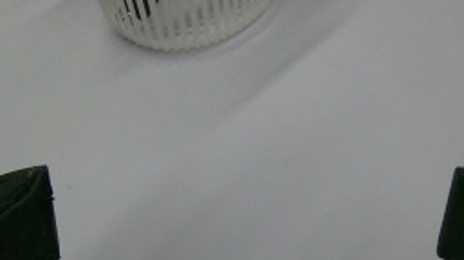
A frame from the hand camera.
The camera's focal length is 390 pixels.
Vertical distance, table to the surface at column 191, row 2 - 3 centimeters
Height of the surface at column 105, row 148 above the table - 0 centimeters
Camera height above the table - 16 centimeters
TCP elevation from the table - 7 centimeters
